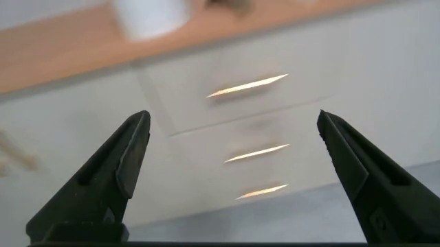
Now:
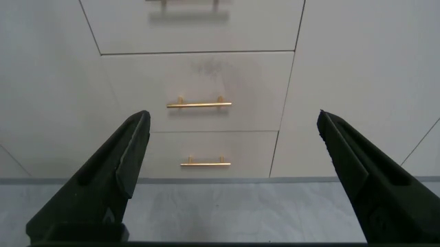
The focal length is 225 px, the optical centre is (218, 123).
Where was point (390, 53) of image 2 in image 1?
[411, 92]
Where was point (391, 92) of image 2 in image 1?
[417, 115]
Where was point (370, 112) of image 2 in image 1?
[401, 132]
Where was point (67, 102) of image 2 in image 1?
[153, 182]
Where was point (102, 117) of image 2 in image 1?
[181, 186]
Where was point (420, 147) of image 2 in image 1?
out of view
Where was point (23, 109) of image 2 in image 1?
hidden
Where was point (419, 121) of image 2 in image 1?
out of view
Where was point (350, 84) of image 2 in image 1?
[382, 118]
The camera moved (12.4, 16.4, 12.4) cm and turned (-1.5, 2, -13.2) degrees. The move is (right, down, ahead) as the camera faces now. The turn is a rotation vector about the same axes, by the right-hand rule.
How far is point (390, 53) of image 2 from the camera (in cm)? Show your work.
Same point in image 1: (411, 92)
Lens distortion: small
Corrected for the turn = (411, 92) rotated by (1.5, -2, 13.2) degrees = (401, 130)
Disparity in y = 130 - 53 = 77 px
Pixels from centre = 130 - 123 = 7 px
Depth = (focal length * move down - pixels from centre * move ahead) / disparity = (225 * 16.4 - 7 * 12.4) / 77 = (3690 - 86.8) / 77 = 3603.2 / 77 = 46.8 cm
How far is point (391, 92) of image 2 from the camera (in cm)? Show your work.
Same point in image 1: (417, 115)
Lens distortion: small
Corrected for the turn = (417, 115) rotated by (1.5, -2, 13.2) degrees = (401, 153)
Disparity in y = 153 - 92 = 61 px
Pixels from centre = 153 - 123 = 30 px
Depth = (focal length * move down - pixels from centre * move ahead) / disparity = (225 * 16.4 - 30 * 12.4) / 61 = (3690 - 372) / 61 = 3318 / 61 = 54.4 cm
